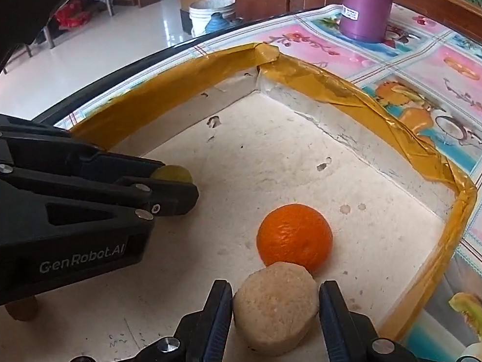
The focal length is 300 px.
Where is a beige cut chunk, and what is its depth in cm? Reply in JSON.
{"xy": [275, 304], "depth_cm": 11.0}
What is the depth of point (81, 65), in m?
1.887
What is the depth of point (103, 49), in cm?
202.6
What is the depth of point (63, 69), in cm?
188.3
